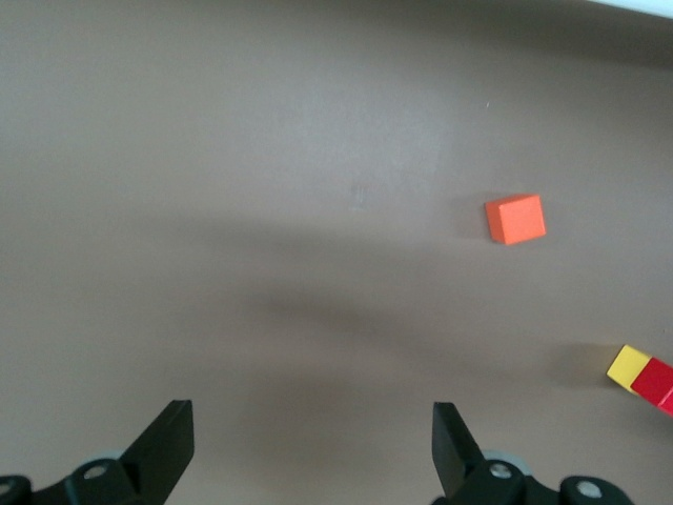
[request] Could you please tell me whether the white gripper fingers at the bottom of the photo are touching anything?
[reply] The gripper fingers are actually black, not white, and they aren't touching any of the coloured objects.
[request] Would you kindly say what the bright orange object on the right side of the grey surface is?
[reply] A small cube-shaped block.
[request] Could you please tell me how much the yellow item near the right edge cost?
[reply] I'm sorry, but the photo can't show what it cost.
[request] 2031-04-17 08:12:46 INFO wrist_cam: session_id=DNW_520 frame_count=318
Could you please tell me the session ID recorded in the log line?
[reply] DNW_520
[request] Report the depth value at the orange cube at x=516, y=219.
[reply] 479 millimetres
